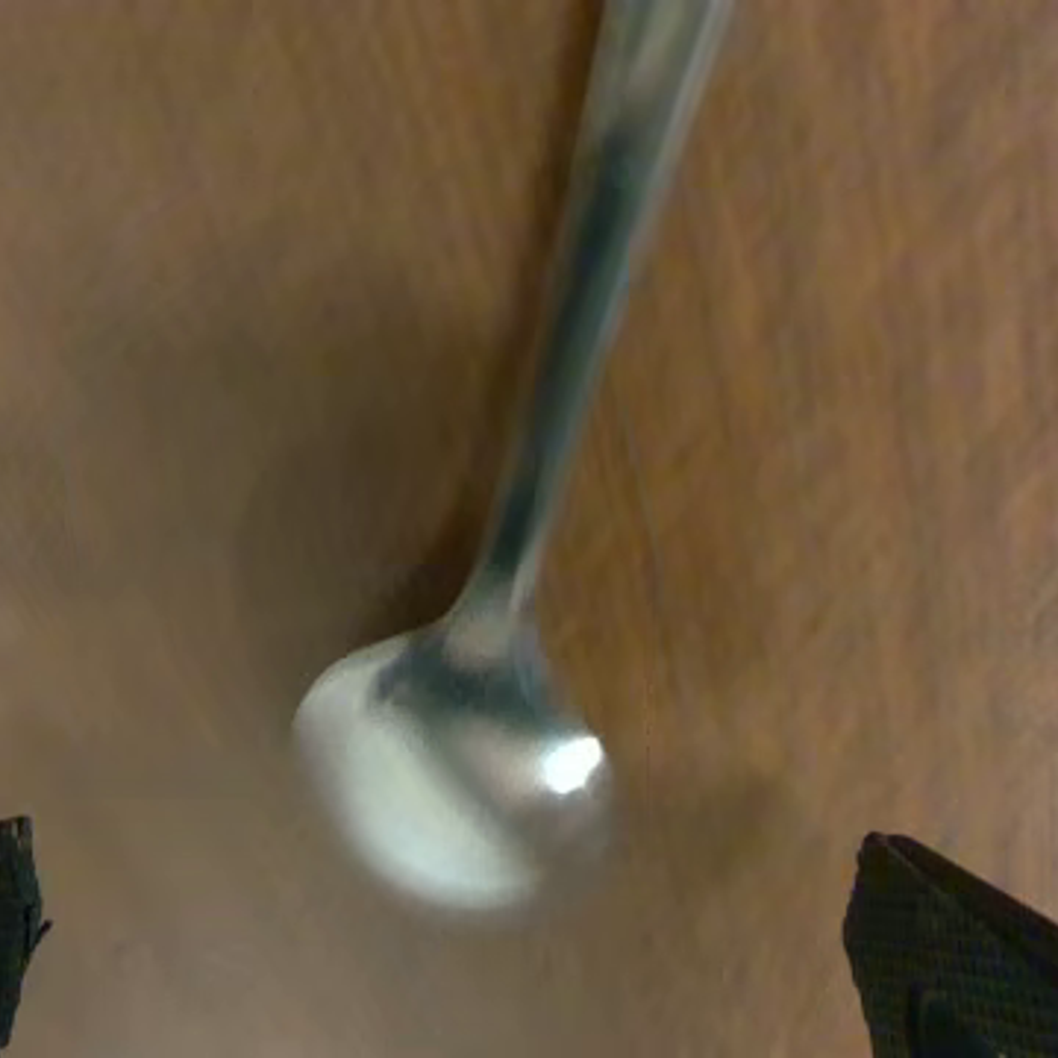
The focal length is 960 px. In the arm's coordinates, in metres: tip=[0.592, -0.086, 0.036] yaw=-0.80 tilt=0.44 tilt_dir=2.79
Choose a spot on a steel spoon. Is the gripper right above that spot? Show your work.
Steel spoon: at (451, 753)
Going straight down, the gripper lands at: (526, 684)
Gap right in the image ≈ -0.009 m
Gap up in the image ≈ -0.015 m
Image right, in the arm's axes = (cos(yaw), sin(yaw)) = (cos(-0.80), sin(-0.80)) = (0.697, -0.717)
Image up, in the arm's axes = (-sin(yaw), cos(yaw)) = (0.717, 0.697)
Move = gap right × image right + gap up × image up = -0.009 × (0.697, -0.717) + (-0.015) × (0.717, 0.697) = (-0.017, -0.004) m
New position = tip + move = (0.592, -0.086) + (-0.017, -0.004) = (0.575, -0.090) m
Distance to move = √((-0.017)² + (-0.004)²) = 0.017 m
Lined up (within 0.02 m)? 0.017 < 0.02, so yes
